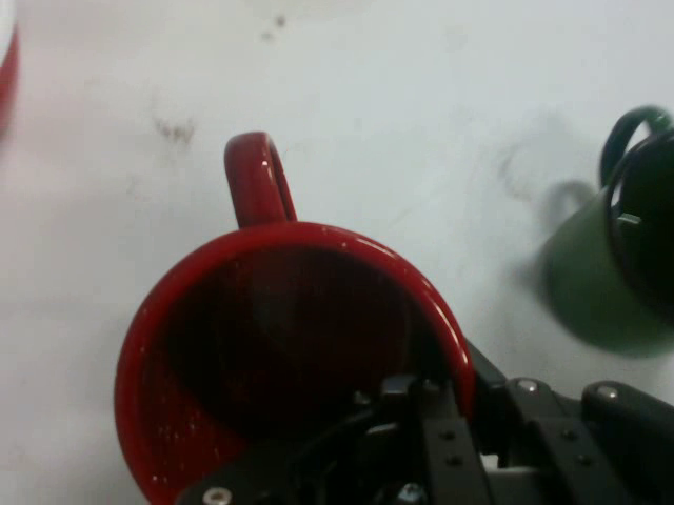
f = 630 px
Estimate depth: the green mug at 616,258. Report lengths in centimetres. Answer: 23.2
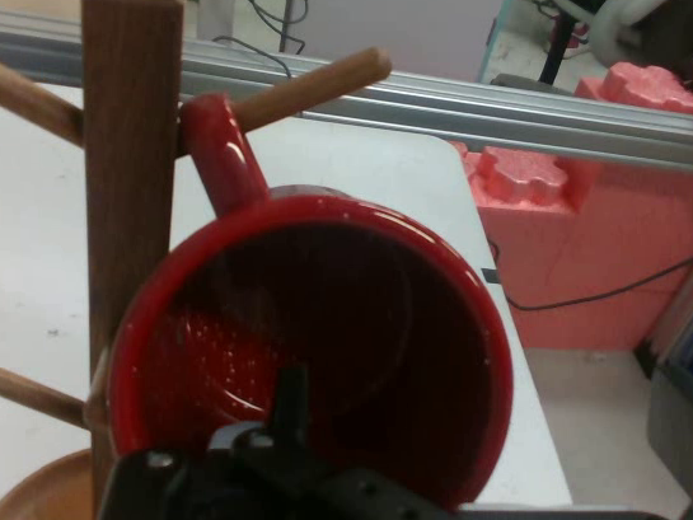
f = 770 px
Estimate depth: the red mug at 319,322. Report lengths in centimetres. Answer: 26.7
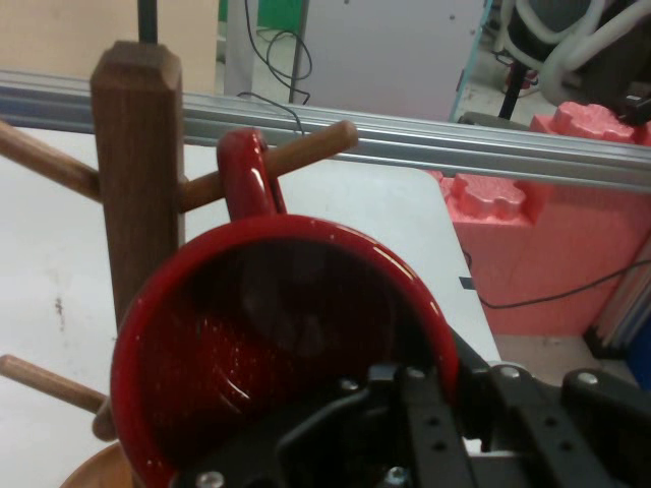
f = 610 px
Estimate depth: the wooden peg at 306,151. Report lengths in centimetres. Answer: 18.4
